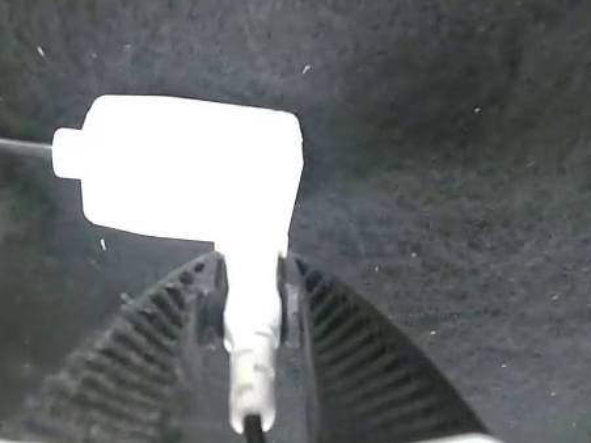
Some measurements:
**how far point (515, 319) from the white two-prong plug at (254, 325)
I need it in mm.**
roughly 104 mm

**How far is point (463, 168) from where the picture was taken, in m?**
roughly 0.151 m

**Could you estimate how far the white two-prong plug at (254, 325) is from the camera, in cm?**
roughly 12.1 cm

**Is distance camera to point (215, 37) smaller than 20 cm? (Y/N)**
Y

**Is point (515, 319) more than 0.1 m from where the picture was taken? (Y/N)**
Y

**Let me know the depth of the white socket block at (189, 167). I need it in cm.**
roughly 13.6 cm

